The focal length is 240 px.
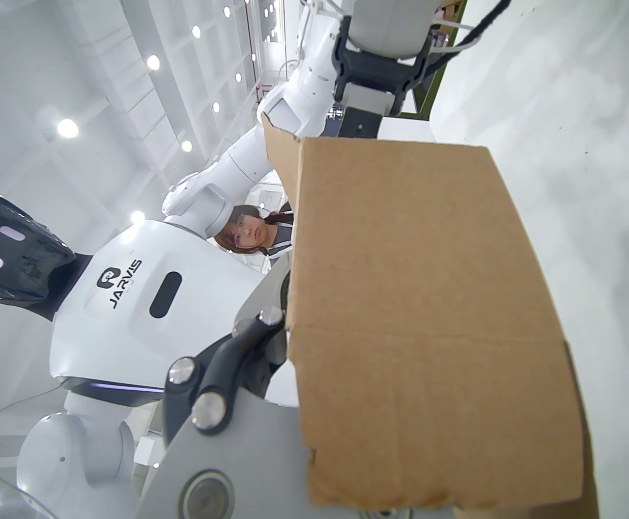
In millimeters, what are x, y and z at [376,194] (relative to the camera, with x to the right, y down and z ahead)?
(24, -18, 82)

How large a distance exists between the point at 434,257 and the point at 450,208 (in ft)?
0.072

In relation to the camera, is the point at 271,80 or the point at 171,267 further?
the point at 271,80

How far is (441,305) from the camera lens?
6.2cm

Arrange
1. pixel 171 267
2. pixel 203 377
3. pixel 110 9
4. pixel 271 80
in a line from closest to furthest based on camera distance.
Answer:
pixel 203 377 < pixel 171 267 < pixel 110 9 < pixel 271 80

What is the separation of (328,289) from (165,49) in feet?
19.903

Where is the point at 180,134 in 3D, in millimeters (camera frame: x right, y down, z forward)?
(-2810, -2493, 5088)

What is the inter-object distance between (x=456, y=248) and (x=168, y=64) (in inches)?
234.59

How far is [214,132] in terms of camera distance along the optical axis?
18.682 ft

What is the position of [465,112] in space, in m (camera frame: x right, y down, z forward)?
(0.267, -0.225, 0.372)

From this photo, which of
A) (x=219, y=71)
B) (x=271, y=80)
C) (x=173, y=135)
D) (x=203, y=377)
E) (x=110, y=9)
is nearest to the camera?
(x=203, y=377)

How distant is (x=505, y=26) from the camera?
271 mm

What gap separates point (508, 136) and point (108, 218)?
5.137 meters

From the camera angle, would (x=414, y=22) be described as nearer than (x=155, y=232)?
Yes

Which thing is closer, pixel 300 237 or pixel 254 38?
pixel 300 237

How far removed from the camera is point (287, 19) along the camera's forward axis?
5.395 metres

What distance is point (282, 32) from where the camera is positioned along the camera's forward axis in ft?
18.508

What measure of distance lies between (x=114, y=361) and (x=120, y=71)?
5.243m

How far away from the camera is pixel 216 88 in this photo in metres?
5.355

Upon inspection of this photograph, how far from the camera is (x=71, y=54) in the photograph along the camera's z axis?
298.2 centimetres

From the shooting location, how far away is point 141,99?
3.976 metres

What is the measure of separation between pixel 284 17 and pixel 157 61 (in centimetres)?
334.5

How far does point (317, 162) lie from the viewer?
89mm
